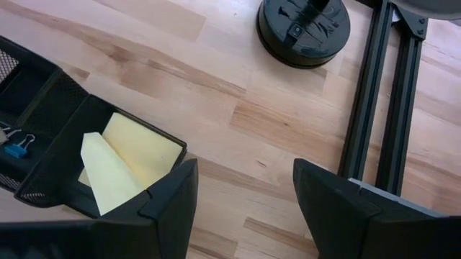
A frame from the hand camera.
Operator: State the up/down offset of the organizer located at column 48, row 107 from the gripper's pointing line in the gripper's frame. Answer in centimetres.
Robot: 1 centimeter up
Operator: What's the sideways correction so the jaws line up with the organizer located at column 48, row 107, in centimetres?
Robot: 15 centimeters to the left
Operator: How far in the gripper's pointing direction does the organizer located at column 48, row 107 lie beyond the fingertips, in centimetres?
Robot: about 7 centimeters
